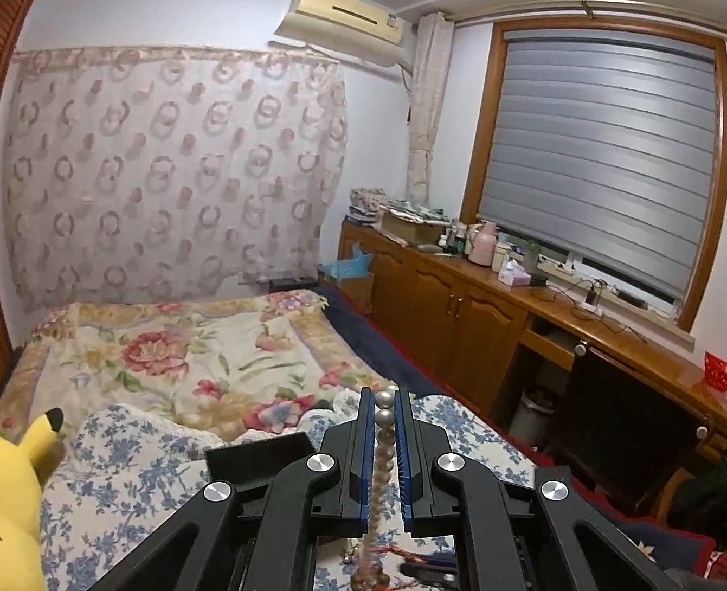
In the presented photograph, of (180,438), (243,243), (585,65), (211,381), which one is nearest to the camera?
(180,438)

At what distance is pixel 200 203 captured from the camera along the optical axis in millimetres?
1808

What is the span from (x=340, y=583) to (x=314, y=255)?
220.6 cm

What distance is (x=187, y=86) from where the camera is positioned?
146.4 cm

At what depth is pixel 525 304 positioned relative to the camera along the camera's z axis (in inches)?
51.60

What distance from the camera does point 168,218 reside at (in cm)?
172.1

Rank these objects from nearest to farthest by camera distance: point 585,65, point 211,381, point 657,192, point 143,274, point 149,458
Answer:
point 149,458 < point 211,381 < point 657,192 < point 585,65 < point 143,274

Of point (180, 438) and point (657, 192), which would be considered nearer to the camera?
point (180, 438)

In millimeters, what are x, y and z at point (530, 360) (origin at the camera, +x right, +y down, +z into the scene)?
(819, 313, 1475)

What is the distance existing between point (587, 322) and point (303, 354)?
3.846 feet

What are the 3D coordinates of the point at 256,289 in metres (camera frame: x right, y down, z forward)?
(-0.743, -0.048, 2.230)

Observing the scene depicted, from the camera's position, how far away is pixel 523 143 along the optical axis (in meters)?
1.683

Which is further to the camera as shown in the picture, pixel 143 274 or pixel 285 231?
pixel 285 231

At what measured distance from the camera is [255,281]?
2.205 metres

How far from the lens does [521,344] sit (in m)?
1.372

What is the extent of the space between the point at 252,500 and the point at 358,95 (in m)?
2.500

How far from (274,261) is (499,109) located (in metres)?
1.807

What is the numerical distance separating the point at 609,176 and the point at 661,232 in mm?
398

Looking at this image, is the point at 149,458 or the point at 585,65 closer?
the point at 149,458

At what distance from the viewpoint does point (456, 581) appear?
178 millimetres

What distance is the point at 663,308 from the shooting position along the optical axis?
1.116m

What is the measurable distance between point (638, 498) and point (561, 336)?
32.79 inches

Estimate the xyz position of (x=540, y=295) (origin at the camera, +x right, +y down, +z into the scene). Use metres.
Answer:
(0.838, -0.010, 1.432)
